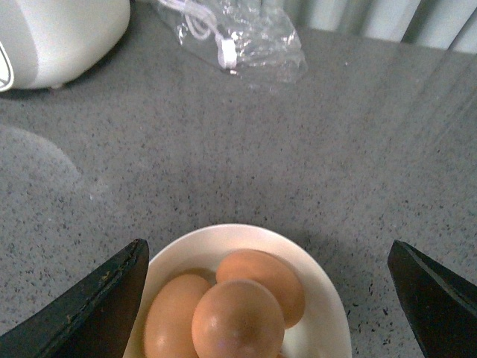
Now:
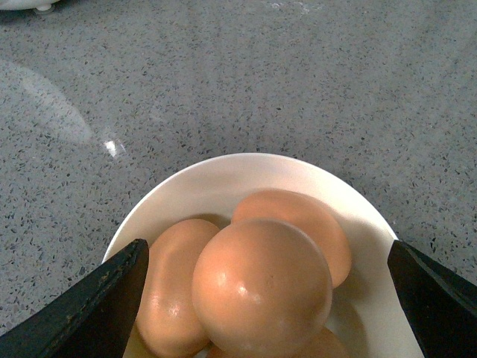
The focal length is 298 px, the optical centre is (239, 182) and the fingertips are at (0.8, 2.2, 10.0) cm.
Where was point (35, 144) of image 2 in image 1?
[50, 207]
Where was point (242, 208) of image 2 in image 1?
[224, 267]
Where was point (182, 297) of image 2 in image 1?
[184, 337]
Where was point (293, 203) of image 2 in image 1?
[262, 262]
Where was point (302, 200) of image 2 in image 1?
[270, 259]
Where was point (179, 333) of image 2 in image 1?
out of view
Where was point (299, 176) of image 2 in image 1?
[268, 241]
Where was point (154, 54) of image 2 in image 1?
[151, 129]
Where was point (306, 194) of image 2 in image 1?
[274, 253]
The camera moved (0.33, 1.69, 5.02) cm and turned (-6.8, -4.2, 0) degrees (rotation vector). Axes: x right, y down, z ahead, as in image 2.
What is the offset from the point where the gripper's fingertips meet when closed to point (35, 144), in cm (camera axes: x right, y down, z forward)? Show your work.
In image 1: (50, 207)
Lens distortion: small
With the camera's turn undone = (50, 207) rotated by (6.8, 4.2, 0) degrees = (80, 171)
Parallax in x = 80 − 35 = 45 px
Pixels from centre = 80 − 239 = -159 px
Depth = (focal length × move right − pixels from centre × move ahead) / parallax = (298 × 0.33 − (-159) × 5.02) / 45 = (98.34 − (-798.18)) / 45 = 896.52 / 45 = 19.9 cm
Right of the camera ≈ -13.8 cm
Down from the camera ≈ -2.6 cm
Offset = (right, down, depth) − fingertips = (-13.8, -2.6, 19.9) − (0.8, 2.2, 10.0) = (-14.6, -4.8, 9.9) cm
Between the fingers? no
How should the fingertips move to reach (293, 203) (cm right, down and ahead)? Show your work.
In image 1: (262, 262)
Lens distortion: small
With the camera's turn undone = (262, 262) rotated by (6.8, 4.2, 0) degrees = (283, 226)
Parallax in y = 226 − 203 = 23 px
Pixels from centre = 226 − 182 = 44 px
Depth = (focal length × move down − pixels from centre × move ahead) / parallax = (298 × 1.69 − 44 × 5.02) / 23 = (503.62 − 220.88) / 23 = 282.74 / 23 = 12.3 cm
Right of the camera = (x − centre x) × depth / focal length = (293 − 239) × 12.3 / 298 = 2.2 cm
Down from the camera = (y − centre y) × depth / focal length = (203 − 182) × 12.3 / 298 = 0.9 cm
Offset = (right, down, depth) − fingertips = (2.2, 0.9, 12.3) − (0.8, 2.2, 10.0) = (1.4, -1.3, 2.3) cm
Between the fingers? no
